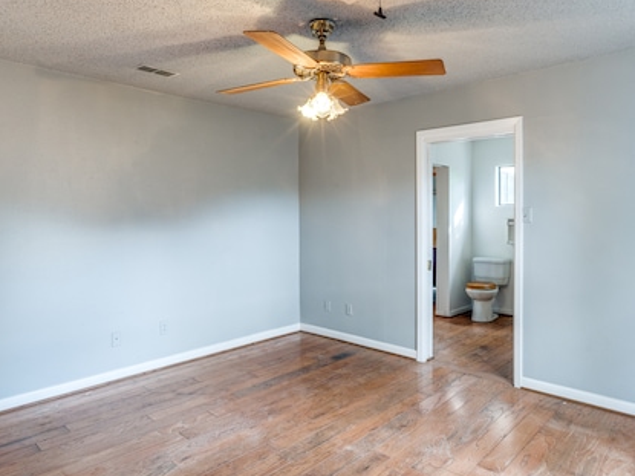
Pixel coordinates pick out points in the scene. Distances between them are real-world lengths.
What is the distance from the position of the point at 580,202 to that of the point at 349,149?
234cm

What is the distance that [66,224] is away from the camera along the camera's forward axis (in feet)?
11.9

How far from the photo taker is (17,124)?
3.37 meters

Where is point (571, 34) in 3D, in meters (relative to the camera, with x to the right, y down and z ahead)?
(1.58, -1.27, 2.65)

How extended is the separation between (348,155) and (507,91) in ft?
5.81

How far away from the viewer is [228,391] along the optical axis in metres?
3.65

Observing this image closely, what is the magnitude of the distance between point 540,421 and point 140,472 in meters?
2.51

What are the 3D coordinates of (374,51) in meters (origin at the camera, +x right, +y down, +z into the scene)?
(0.39, -1.26, 2.94)

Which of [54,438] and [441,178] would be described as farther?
[441,178]

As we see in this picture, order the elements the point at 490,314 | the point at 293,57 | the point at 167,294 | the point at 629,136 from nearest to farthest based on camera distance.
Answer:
the point at 293,57 < the point at 629,136 < the point at 167,294 < the point at 490,314

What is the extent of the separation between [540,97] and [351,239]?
2.29 m

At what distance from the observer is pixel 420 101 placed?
4.10 meters

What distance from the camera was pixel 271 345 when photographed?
4862 millimetres

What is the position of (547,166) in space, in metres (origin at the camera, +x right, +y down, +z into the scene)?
(1.78, -0.56, 3.33)

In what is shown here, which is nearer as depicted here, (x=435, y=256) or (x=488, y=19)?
(x=488, y=19)

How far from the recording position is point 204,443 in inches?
112

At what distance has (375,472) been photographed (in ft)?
8.08

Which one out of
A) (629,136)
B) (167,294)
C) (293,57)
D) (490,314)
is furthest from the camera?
(490,314)

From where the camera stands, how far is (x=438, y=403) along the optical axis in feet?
10.8

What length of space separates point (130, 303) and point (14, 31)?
2221mm

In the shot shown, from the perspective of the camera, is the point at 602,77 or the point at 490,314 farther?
the point at 490,314

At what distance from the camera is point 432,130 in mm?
4020

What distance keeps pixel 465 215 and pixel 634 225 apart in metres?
3.23
